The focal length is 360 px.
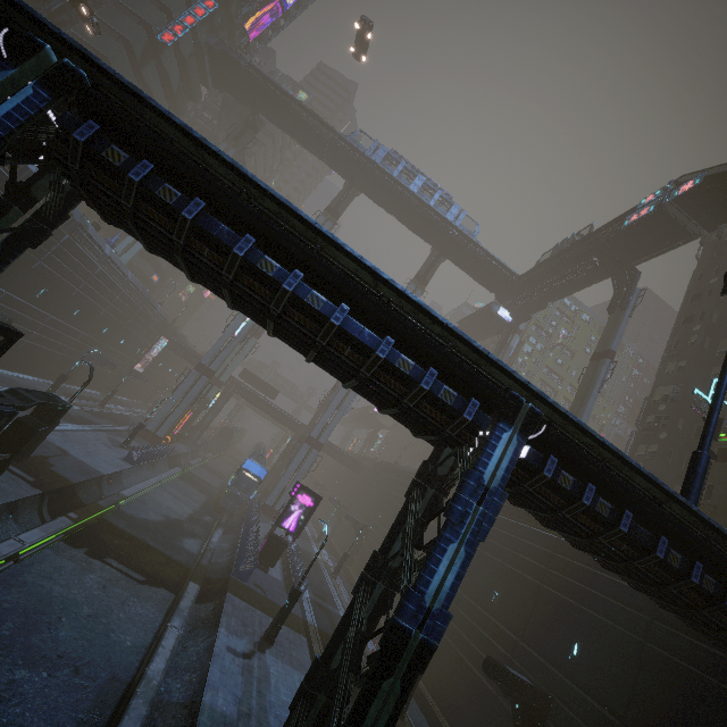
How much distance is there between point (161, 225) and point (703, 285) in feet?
160

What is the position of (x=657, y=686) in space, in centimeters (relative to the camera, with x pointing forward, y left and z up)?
(1412, -1141, -1256)

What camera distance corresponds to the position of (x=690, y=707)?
1305 centimetres

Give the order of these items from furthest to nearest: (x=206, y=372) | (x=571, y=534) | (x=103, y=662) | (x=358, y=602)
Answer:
(x=206, y=372), (x=103, y=662), (x=571, y=534), (x=358, y=602)

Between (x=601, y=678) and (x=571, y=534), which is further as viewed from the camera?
(x=601, y=678)

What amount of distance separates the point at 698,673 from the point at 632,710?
3.09m

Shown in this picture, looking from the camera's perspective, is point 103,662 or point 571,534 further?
point 103,662

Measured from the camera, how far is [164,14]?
37.5 metres

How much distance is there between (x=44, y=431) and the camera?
17.1m

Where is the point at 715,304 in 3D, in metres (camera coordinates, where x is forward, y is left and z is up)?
(34.72, -33.58, 5.59)

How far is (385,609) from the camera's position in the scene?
10.1 metres

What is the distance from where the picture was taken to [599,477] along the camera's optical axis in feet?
31.5

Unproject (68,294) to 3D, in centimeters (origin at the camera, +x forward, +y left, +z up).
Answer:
(3312, 2686, 626)

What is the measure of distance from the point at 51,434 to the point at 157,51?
41791mm

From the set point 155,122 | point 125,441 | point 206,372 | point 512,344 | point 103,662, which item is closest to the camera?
point 155,122

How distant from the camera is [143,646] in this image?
13.6 m

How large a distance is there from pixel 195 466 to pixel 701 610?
166ft

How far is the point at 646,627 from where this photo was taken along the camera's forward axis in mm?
15414

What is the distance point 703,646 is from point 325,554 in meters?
34.9

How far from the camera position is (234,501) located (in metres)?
35.4

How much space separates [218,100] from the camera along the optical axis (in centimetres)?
6041

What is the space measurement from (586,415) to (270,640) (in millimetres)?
29864

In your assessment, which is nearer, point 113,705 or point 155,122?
point 155,122
